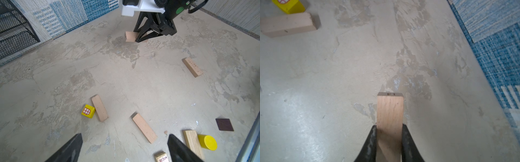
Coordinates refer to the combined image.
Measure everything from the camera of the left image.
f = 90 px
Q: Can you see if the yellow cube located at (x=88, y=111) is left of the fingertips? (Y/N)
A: Y.
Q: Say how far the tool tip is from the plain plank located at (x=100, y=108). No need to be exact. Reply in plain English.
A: It measures 200 millimeters.
